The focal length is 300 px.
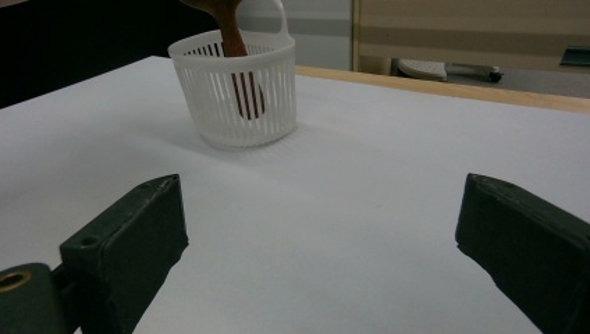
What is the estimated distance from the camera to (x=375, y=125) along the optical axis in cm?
34.1

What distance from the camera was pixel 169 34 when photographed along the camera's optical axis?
97.9cm

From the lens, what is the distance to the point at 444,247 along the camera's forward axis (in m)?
0.201

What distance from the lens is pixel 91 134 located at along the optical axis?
38.1cm

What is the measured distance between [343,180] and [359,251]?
0.078 m

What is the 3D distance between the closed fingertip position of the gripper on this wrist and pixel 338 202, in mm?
137

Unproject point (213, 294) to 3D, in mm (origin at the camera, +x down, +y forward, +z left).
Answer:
(79, 187, 50)

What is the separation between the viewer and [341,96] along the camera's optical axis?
41.0 cm

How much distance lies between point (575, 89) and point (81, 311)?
7.223 feet

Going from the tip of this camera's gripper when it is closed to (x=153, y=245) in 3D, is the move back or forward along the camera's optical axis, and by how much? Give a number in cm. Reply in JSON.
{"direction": "back", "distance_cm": 3.7}

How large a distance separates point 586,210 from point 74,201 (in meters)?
0.416

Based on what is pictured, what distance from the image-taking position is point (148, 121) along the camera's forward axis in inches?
15.66

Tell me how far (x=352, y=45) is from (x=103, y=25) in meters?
1.047

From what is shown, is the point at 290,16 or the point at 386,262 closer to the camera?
the point at 386,262

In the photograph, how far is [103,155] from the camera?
336mm

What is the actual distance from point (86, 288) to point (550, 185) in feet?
1.003

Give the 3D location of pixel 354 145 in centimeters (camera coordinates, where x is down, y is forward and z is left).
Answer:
(-2.3, 31.2, -6.2)

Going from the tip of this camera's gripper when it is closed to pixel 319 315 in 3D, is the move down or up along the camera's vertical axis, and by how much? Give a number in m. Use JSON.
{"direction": "down", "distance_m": 0.076}

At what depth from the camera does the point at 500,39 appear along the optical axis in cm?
114.5

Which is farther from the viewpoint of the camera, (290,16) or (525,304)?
(290,16)

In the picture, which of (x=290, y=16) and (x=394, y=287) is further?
(x=290, y=16)

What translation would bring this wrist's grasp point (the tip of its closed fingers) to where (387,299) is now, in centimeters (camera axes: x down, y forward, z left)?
(6.9, 6.3, -4.6)

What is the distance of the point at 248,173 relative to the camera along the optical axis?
0.287m

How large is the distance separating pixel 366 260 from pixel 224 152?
18.9 cm

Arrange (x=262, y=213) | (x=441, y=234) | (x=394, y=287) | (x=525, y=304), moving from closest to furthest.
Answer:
(x=525, y=304) → (x=394, y=287) → (x=441, y=234) → (x=262, y=213)

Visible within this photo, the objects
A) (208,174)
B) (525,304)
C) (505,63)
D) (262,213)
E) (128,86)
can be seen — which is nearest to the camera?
(525,304)

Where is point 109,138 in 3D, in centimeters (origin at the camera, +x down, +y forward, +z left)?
(-3.6, 36.8, 22.6)
